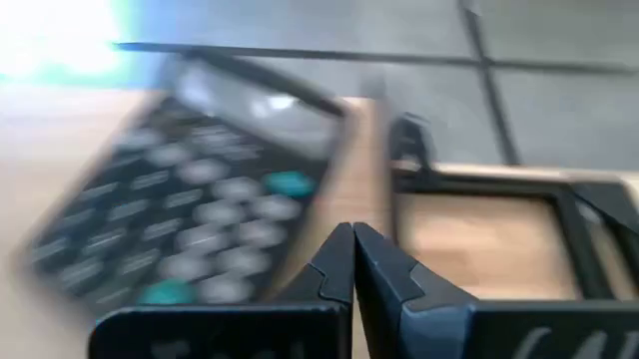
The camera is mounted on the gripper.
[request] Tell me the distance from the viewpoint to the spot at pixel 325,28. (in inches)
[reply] 59.3
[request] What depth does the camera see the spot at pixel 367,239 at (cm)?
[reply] 9.0
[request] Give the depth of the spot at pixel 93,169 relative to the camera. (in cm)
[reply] 22.4
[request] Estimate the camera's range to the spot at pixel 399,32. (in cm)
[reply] 156.3
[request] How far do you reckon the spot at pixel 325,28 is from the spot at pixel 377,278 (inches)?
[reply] 63.4
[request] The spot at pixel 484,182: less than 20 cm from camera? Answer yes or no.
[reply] no
